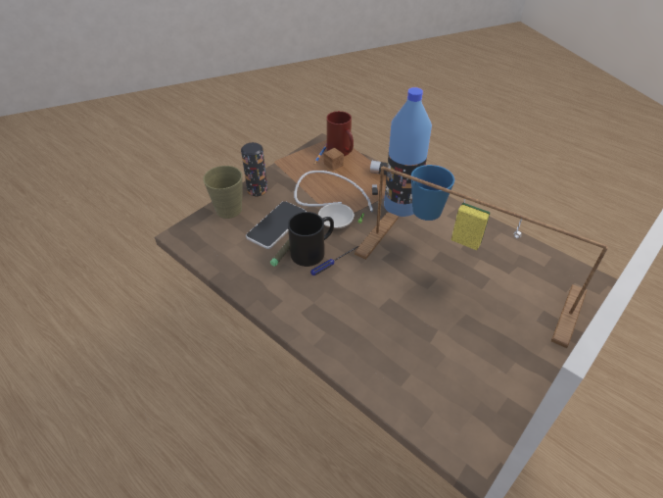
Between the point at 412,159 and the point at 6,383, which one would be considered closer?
the point at 412,159

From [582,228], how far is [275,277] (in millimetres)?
1848

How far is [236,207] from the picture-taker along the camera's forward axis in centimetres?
121.0

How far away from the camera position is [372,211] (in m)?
1.241

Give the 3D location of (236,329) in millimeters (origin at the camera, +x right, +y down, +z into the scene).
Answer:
(-376, 318, 1996)

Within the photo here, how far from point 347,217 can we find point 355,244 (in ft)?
0.291

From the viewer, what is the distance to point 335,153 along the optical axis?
1349mm

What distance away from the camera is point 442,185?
1.070m

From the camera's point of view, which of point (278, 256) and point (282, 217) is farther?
point (282, 217)

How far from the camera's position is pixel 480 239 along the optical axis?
3.245 ft

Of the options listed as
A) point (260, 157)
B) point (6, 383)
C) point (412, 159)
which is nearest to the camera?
point (412, 159)

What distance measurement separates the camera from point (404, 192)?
3.856 ft

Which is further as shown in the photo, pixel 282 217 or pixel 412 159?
pixel 282 217

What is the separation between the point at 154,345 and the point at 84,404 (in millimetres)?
304

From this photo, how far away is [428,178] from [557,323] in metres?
0.389

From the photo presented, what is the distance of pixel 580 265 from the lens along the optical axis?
111.6 cm

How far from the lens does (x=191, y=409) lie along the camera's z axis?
5.794 ft

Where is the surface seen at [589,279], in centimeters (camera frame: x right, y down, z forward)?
(47.6, 5.6, 93.4)

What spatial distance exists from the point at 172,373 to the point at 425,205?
4.136 ft

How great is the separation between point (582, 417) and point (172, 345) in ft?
4.912

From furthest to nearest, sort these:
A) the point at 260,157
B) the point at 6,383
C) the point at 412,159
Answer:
1. the point at 6,383
2. the point at 260,157
3. the point at 412,159

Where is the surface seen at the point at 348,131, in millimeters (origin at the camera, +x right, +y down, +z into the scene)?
(44, -312, 1329)

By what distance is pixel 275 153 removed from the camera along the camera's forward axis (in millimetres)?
2827
